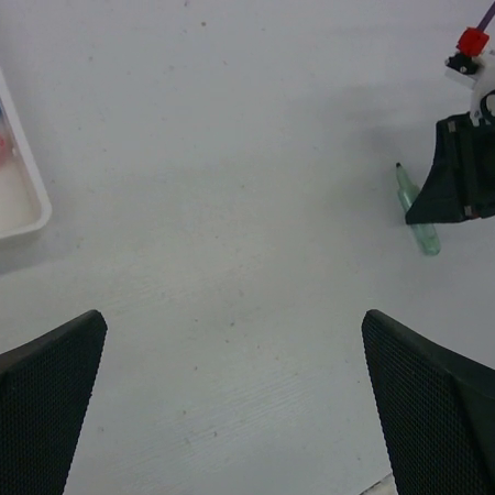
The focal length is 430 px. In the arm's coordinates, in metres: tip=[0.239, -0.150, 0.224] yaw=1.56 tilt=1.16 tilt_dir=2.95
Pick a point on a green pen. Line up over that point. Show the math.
Green pen: pixel (425, 231)
Spot straight below the gripper: (136, 369)
Gap right in the picture ≈ 0.309 m
Gap up in the picture ≈ 0.157 m
Picture right, in the arm's axes = (cos(yaw), sin(yaw)) = (cos(1.56), sin(1.56)) = (0.011, 1.000)
Picture up, in the arm's axes = (-sin(yaw), cos(yaw)) = (-1.000, 0.011)
Move = gap right · picture right + gap up · picture up = 0.309 · (0.011, 1.000) + 0.157 · (-1.000, 0.011) = (-0.154, 0.311) m
Goal = tip + move = (0.239, -0.150) + (-0.154, 0.311) = (0.085, 0.161) m
Length of the move = √((-0.154)² + 0.311²) = 0.347 m
Lined up before moving (within 0.02 m)? 0.347 ≥ 0.02, so no
